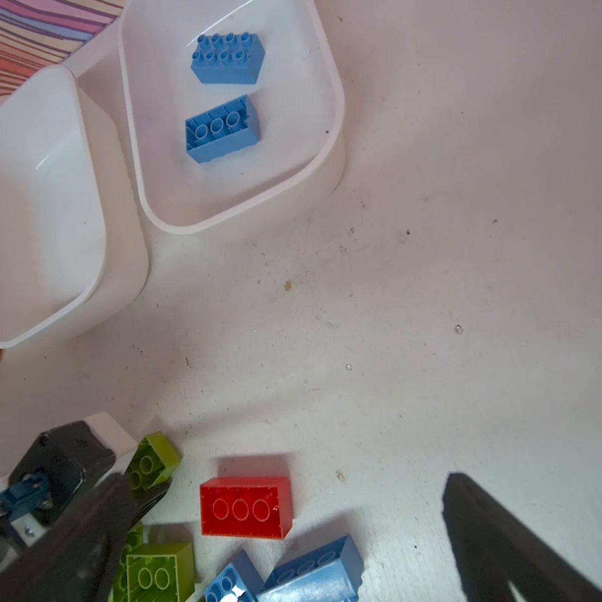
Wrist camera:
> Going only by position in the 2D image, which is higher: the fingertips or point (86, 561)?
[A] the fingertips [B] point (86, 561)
A
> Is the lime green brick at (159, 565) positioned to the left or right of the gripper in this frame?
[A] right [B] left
B
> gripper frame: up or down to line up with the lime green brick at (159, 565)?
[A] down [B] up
A
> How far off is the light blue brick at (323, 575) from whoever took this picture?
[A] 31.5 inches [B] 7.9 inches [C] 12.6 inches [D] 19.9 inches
B
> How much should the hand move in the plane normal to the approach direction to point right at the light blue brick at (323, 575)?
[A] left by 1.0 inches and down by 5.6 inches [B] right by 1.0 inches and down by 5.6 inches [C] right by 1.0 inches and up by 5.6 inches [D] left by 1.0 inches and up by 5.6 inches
B
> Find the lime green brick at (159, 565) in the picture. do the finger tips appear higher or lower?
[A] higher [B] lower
A
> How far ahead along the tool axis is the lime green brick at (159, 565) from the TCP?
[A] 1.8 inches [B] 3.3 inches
B
